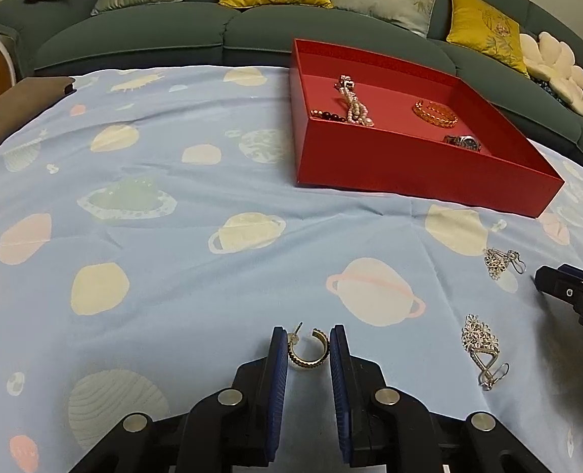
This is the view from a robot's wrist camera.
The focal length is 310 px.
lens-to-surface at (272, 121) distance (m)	0.266
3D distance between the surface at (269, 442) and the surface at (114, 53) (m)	1.022
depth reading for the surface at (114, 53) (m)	0.703
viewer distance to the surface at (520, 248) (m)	0.200
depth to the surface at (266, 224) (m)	0.180
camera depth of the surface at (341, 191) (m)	0.209
